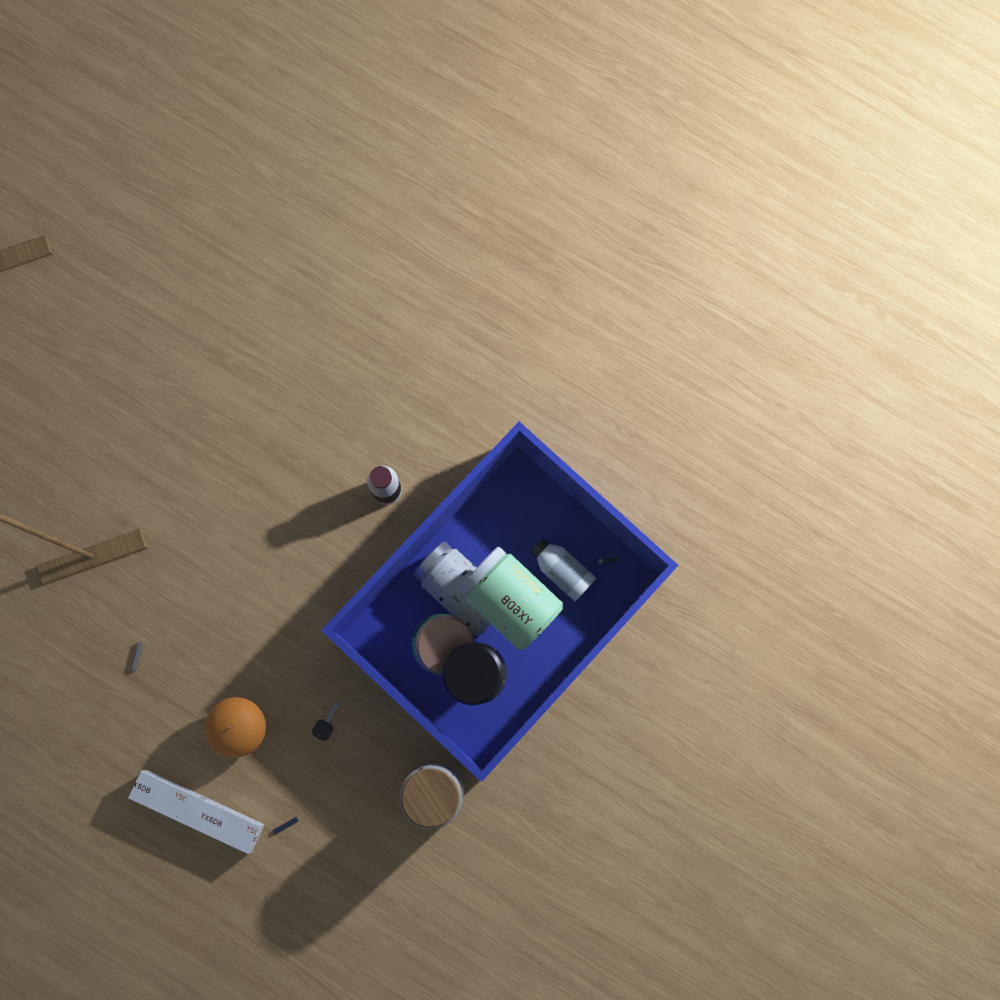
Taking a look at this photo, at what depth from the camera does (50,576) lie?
204.0cm

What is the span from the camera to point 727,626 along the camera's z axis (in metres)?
2.043

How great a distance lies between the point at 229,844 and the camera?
1.954 m

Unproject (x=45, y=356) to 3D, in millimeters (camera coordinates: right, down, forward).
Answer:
(-682, -215, 2105)

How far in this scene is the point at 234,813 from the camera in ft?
6.457

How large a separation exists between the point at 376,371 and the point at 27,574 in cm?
59.1

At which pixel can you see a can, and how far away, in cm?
(474, 673), 191.5 cm

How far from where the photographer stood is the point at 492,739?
2013 millimetres

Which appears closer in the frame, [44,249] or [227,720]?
[227,720]

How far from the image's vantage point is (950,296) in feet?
6.972

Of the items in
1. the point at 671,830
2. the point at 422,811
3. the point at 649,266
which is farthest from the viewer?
the point at 649,266

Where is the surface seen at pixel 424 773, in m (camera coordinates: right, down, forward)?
(-0.100, 0.363, 1.864)

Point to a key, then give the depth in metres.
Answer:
(325,725), 2.015 metres

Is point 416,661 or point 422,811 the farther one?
point 416,661

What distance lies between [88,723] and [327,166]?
906mm

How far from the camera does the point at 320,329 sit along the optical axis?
211.3 cm

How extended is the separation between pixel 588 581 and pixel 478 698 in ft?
0.783

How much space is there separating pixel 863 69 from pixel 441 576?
1.033m

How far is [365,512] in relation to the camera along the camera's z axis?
6.787 ft
